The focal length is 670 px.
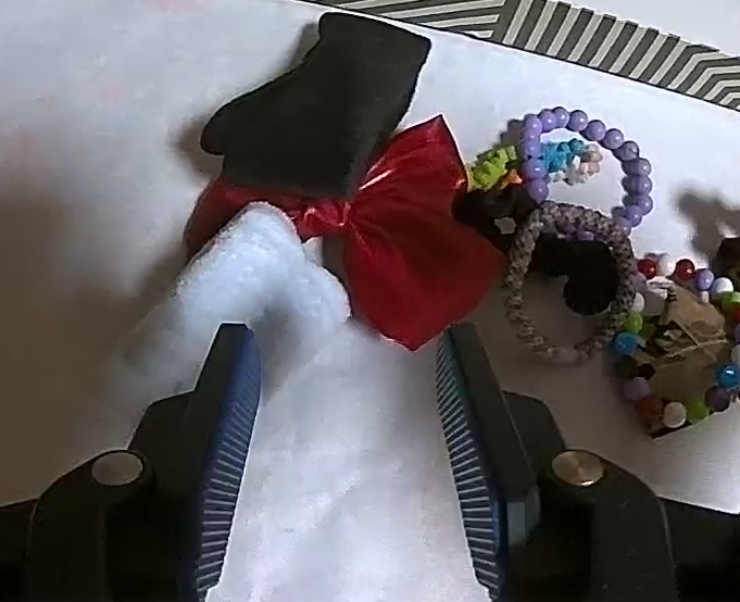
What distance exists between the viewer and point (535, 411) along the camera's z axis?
0.10 meters

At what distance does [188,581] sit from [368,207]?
6.78 inches

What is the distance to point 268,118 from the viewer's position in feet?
0.68

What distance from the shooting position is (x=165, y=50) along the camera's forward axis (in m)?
0.27

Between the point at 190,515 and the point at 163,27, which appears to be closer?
the point at 190,515

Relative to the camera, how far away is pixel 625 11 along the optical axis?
313mm

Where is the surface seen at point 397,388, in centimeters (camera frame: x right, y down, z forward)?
(0.9, 3.1, 23.3)

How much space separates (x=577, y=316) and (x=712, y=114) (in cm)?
14.6

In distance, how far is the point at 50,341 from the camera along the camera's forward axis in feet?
0.72

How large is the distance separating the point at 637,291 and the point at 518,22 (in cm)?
13.0

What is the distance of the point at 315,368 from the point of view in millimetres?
232

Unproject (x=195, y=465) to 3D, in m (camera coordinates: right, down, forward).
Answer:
(-0.022, 0.022, 0.084)

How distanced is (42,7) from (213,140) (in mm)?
149

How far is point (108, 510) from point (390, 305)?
152mm

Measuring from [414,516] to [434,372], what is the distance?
0.170 feet

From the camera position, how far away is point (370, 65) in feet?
0.78

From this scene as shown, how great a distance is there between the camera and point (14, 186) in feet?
0.78

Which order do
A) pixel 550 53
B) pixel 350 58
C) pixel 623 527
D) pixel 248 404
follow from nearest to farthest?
pixel 623 527 → pixel 248 404 → pixel 350 58 → pixel 550 53

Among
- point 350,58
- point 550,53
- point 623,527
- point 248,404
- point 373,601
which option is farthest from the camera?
point 550,53

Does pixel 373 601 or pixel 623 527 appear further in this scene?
pixel 373 601

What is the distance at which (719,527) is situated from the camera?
0.08m

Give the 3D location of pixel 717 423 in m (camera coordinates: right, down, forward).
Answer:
(0.139, 0.055, 0.242)

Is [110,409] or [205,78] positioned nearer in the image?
[110,409]
